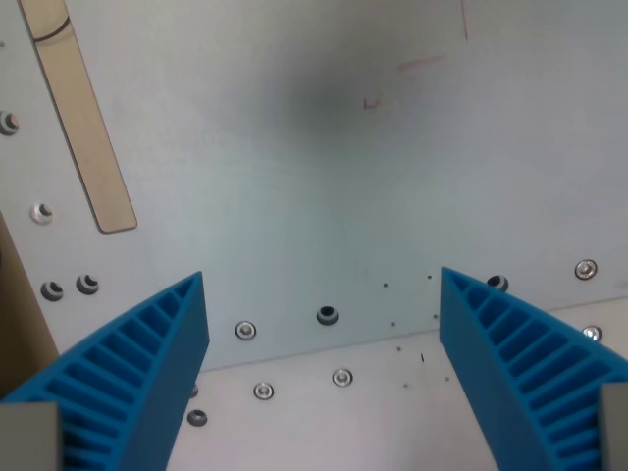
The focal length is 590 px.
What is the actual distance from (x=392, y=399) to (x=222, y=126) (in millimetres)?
272

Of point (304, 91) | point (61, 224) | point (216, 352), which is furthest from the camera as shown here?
point (216, 352)

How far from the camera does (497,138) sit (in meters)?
0.440

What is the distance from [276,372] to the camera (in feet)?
1.679

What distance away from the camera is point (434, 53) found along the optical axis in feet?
1.371

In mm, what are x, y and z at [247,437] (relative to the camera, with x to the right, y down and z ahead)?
(-60, 168, 535)

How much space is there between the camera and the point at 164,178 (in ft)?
1.481

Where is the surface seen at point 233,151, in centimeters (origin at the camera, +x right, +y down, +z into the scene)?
(-6.1, -7.3, 44.4)

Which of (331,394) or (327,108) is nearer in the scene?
(327,108)

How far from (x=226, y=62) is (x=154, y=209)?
125mm

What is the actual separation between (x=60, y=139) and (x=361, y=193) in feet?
0.744

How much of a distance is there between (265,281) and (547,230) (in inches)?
8.85

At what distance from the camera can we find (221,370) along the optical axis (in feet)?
1.679

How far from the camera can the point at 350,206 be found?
0.459 metres

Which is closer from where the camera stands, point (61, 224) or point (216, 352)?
point (61, 224)

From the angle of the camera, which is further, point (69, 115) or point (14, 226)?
point (14, 226)

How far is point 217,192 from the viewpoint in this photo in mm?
455

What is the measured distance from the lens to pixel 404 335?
499mm

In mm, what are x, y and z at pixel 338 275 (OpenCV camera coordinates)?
(18, 21, 480)

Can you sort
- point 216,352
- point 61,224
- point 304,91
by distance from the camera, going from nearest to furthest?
point 304,91
point 61,224
point 216,352

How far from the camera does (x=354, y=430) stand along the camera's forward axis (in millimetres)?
531

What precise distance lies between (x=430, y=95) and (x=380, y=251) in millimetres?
124

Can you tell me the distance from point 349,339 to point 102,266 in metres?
0.209
